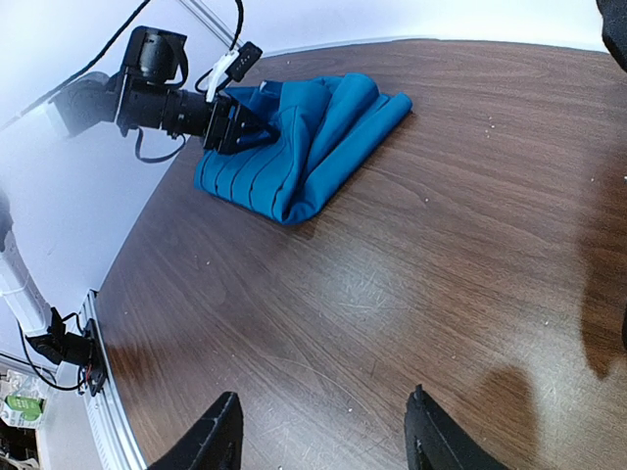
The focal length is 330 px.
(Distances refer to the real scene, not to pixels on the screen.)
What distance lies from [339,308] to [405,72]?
0.302 m

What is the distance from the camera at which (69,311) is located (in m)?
0.656

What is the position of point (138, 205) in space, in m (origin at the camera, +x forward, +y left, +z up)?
(0.720, 0.433, 0.067)

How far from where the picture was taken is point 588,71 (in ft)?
0.763

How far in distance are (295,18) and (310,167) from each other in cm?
38.5

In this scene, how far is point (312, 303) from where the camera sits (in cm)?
31.0

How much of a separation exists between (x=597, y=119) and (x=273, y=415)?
404mm

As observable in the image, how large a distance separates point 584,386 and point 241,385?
1.000 feet

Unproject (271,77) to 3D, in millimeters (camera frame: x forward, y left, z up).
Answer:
(598, 91, 303)

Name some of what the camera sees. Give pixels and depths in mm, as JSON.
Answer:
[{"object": "folded royal-blue garment", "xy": [313, 137], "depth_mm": 369}]

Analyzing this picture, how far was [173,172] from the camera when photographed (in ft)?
2.177

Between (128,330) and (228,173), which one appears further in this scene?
(128,330)

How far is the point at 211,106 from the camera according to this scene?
0.377 meters

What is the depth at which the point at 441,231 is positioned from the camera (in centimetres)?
26.7

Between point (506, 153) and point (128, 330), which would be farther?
point (128, 330)

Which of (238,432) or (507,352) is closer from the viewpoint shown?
(238,432)

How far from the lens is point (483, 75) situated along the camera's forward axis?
30.9 cm

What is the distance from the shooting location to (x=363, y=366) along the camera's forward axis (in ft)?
0.829
